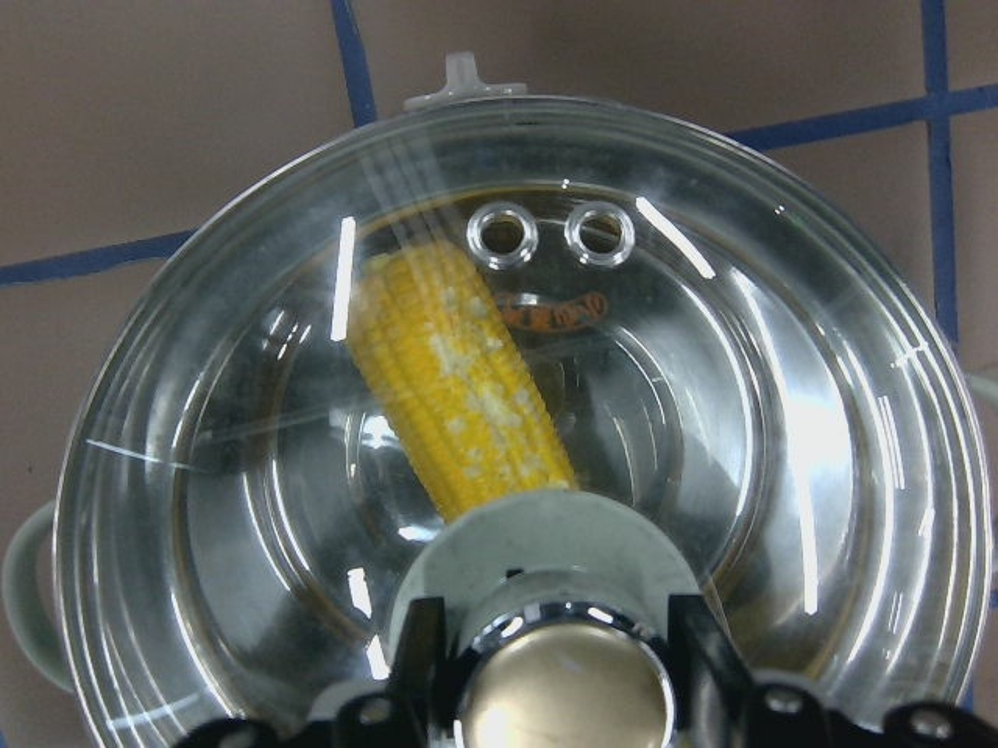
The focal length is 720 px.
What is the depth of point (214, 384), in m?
0.20
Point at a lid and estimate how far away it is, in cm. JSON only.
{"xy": [396, 264], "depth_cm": 22.3}
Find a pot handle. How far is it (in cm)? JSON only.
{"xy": [33, 627], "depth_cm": 20.9}
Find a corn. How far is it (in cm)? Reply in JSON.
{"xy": [431, 346], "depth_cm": 22.7}
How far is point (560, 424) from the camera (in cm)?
28.8
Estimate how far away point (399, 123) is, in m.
0.18
